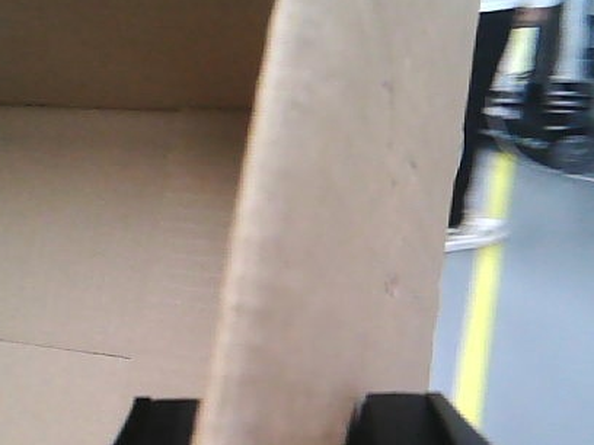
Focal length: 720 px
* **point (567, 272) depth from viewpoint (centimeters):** 194.6
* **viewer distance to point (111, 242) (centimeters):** 35.7
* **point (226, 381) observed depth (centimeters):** 7.4
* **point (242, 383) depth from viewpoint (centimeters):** 7.5
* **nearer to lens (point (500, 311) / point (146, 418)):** point (146, 418)
